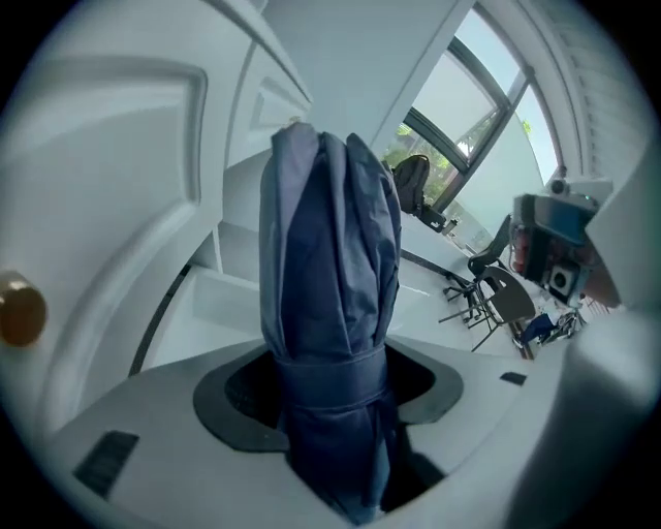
### Would you say the spot at pixel (233, 308) lies more than 40 cm from where the camera is?
[A] Yes [B] No
B

### For this photo, is the spot at pixel (433, 186) or the spot at pixel (352, 309) closer to the camera?
[A] the spot at pixel (352, 309) [B] the spot at pixel (433, 186)
A

### What's the z-distance of the folded blue umbrella at (332, 248) from the camera?
[A] 12.1 cm [B] 20.1 cm [C] 4.4 cm [D] 7.3 cm
D

### As seen in the photo, which lies farther from the camera: the spot at pixel (295, 288) or the spot at pixel (436, 175)?
[A] the spot at pixel (295, 288) [B] the spot at pixel (436, 175)
B

### I'm checking: the spot at pixel (340, 128) further than 47 cm from the camera?
[A] Yes [B] No
A

### What's the depth to the spot at pixel (298, 258)?
[A] 7.3 cm [B] 2.3 cm [C] 4.1 cm [D] 1.3 cm
A

### Compute the norm of the vector from the spot at pixel (436, 175) to the folded blue umbrella at (332, 248).
[A] 189.1 cm [B] 404.6 cm
A

### How far from the spot at pixel (340, 128) is the spot at pixel (298, 258)?
[A] 73.8 cm [B] 105.4 cm [C] 51.7 cm [D] 150.5 cm
B

